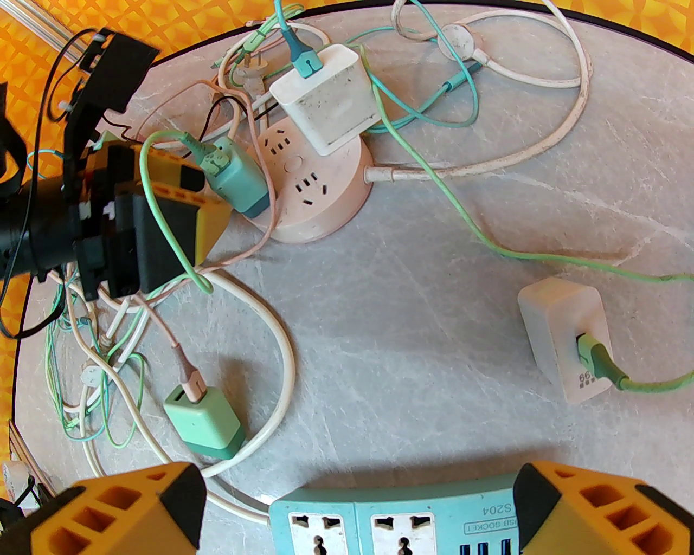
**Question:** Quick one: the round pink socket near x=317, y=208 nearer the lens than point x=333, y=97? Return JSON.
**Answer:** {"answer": false}

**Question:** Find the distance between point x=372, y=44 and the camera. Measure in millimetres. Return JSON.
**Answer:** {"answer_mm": 288}

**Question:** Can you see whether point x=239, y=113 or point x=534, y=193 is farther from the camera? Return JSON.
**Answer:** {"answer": "point x=239, y=113"}

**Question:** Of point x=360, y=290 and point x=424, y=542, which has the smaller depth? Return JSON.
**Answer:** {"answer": "point x=424, y=542"}

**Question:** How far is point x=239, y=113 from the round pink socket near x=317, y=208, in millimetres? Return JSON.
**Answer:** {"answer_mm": 167}

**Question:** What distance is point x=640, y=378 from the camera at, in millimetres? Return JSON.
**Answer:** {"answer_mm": 157}

